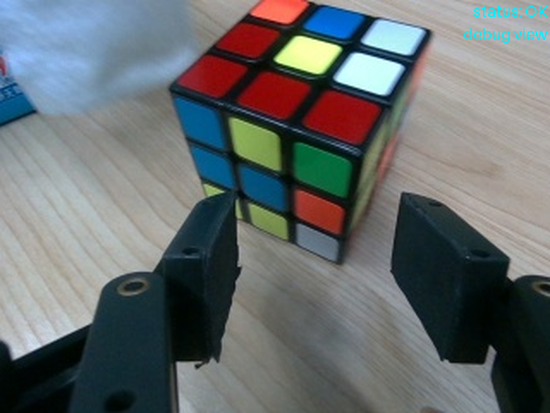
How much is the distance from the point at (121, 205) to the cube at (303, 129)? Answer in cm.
roughly 9.3 cm
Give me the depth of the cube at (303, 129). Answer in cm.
roughly 8.7 cm
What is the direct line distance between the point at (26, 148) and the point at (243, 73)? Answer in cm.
roughly 12.6 cm
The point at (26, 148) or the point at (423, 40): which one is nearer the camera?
the point at (423, 40)
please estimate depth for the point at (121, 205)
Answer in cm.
roughly 14.8 cm
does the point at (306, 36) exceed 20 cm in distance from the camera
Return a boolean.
false
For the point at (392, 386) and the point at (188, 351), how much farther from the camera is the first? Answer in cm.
roughly 3.2 cm
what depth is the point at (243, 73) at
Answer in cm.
roughly 10.0 cm
